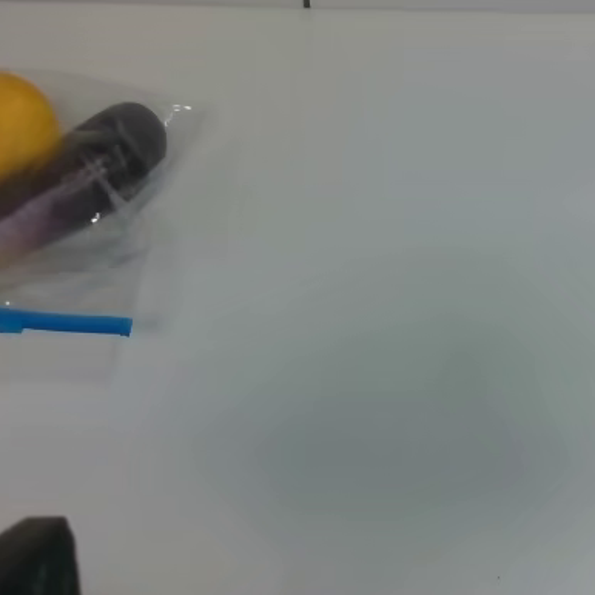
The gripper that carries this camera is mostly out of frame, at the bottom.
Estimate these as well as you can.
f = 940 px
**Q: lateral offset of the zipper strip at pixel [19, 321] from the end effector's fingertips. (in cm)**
17.0 centimetres left

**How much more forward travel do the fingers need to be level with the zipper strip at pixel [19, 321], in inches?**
12.1 inches

